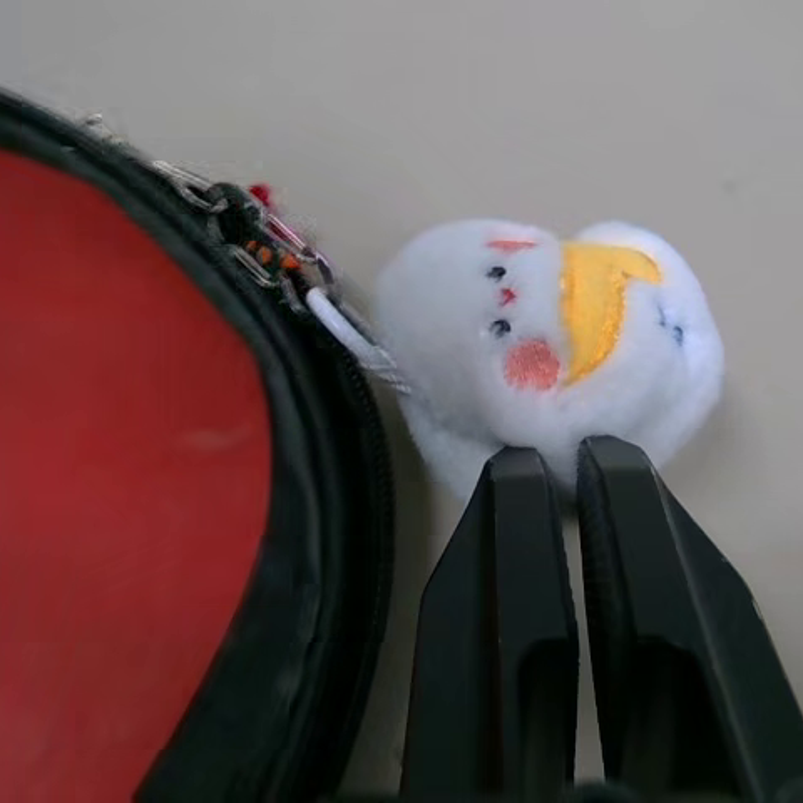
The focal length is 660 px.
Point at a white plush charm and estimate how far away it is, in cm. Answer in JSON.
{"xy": [546, 345], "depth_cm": 9.5}
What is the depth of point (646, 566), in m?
0.065
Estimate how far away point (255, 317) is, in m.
0.119
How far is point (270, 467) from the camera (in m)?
0.115
